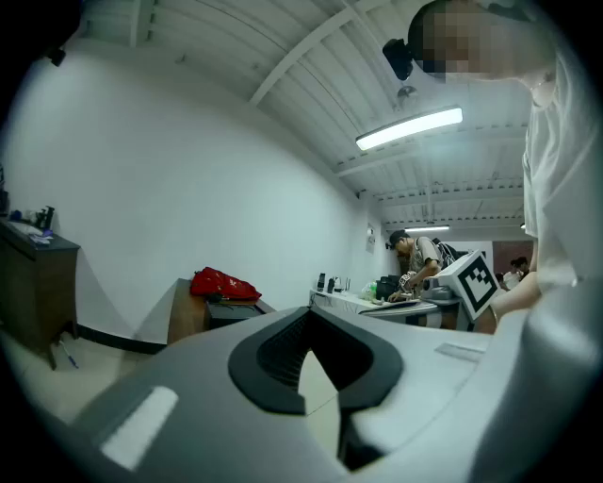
quick q: the spot at pixel (326, 206) farther from cam than the spot at pixel (315, 122)? (Y/N)
Y
Tell me the distance between the spot at pixel (376, 205) and the spot at pixel (315, 122). Roughly is fine. Use a full sentence.
The Euclidean distance from the spot at pixel (376, 205) to the spot at pixel (315, 122) measures 2.4 m.
Camera-to-spot at pixel (376, 205) range? Roughly is fine. Use a full sentence.
In this image, the depth of the spot at pixel (376, 205) is roughly 3.2 m.
Is the spot at pixel (259, 182) less than 0.77 m out from the lens? (Y/N)
N
